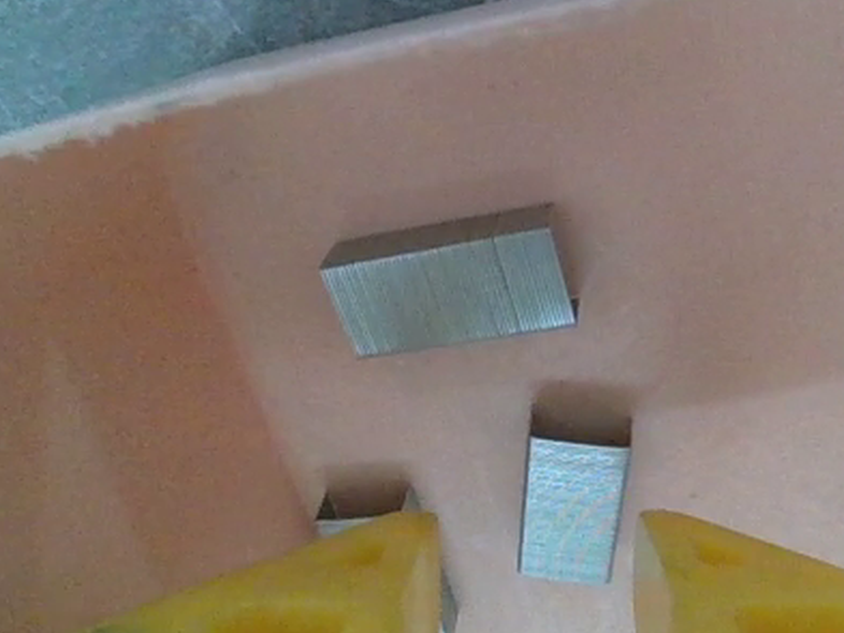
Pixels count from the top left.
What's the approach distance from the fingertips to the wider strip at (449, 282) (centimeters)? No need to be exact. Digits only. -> 1
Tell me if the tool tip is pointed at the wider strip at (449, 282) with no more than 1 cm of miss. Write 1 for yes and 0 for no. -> 0
